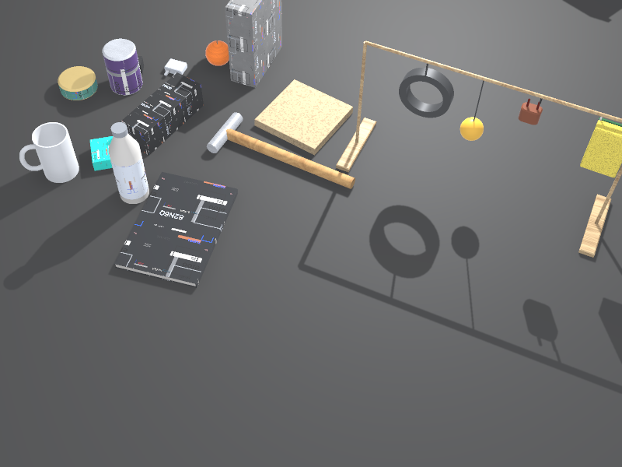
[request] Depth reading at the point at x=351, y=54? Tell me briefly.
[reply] Around 1.98 m.
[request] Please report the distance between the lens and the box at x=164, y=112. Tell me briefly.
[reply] The depth is 1.76 m.
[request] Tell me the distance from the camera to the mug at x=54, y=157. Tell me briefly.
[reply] 1.66 m from the camera.
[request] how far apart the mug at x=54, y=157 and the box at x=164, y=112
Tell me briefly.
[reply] My estimate is 0.25 m.
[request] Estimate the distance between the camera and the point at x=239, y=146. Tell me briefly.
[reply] Looks like 1.79 m.
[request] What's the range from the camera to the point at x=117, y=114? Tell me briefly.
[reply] The point at x=117, y=114 sits about 1.84 m away.
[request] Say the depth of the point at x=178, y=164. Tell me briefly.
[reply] Around 1.75 m.
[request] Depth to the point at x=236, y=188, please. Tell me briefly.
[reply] Somewhere near 1.70 m.
